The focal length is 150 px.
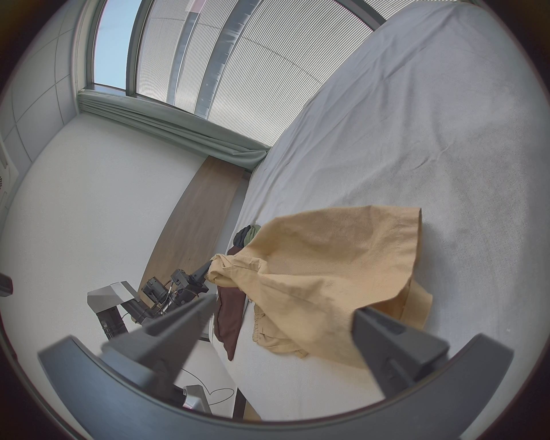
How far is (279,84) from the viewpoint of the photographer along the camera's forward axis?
2.777 feet

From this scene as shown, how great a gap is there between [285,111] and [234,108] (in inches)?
16.38

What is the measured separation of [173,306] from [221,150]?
4.043ft

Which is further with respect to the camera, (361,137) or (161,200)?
(161,200)

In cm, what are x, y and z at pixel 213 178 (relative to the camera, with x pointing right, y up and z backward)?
(-54.4, 36.6, -124.4)

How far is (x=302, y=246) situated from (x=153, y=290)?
0.41 m

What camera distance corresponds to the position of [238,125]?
1.13m

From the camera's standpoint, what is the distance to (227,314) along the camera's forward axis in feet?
1.53

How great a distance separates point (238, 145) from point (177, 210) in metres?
0.74

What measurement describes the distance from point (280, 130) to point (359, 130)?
1.03 metres

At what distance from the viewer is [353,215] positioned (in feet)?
0.55

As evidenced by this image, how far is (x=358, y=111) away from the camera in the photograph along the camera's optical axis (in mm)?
302

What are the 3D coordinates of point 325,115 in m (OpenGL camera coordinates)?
(0.193, 0.394, -0.476)

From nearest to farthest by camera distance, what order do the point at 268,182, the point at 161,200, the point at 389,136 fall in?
the point at 389,136 → the point at 268,182 → the point at 161,200

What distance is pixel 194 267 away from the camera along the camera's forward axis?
2.900 feet

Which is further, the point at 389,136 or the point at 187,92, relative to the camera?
the point at 187,92

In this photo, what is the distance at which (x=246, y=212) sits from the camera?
91.7 centimetres

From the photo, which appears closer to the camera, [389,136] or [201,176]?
[389,136]

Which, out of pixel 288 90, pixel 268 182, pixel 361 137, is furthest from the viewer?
pixel 288 90

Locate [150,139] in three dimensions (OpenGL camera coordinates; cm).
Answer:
(-125.7, 81.4, -110.8)

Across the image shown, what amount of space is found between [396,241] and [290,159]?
0.57m

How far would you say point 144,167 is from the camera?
3.240ft

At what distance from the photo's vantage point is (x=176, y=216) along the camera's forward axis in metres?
0.96
